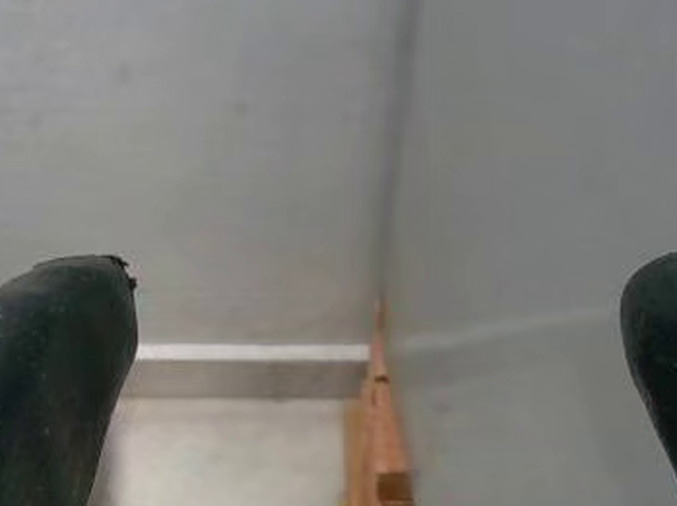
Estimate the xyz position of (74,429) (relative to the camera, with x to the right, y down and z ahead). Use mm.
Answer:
(-27, 18, 80)

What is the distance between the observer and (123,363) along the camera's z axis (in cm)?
10.0

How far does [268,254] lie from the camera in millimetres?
784

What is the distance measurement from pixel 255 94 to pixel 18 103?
196 millimetres

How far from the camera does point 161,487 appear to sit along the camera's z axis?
870 millimetres

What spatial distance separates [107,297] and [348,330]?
30.86 inches

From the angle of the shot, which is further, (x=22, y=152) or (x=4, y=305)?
(x=22, y=152)

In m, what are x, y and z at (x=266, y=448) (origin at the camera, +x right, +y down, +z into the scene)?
(-0.083, 0.225, 0.908)

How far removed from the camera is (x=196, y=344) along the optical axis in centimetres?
88.3

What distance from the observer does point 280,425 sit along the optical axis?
0.928 metres

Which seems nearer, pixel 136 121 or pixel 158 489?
pixel 136 121

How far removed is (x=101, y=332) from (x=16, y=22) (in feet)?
1.913

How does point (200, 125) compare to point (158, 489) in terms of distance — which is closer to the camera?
point (200, 125)

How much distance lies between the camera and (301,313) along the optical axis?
849mm

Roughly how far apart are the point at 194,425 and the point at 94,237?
0.281m

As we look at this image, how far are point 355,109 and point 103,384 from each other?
58.7cm

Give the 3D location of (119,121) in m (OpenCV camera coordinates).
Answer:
(-0.185, -0.111, 0.663)

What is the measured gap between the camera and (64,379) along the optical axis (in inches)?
3.02

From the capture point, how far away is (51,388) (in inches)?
2.88

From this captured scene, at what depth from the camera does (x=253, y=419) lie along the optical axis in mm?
932

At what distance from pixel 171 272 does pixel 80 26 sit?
27.6 centimetres

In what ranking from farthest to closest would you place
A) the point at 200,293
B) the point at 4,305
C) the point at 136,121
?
1. the point at 200,293
2. the point at 136,121
3. the point at 4,305

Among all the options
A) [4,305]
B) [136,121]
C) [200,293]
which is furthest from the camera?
[200,293]
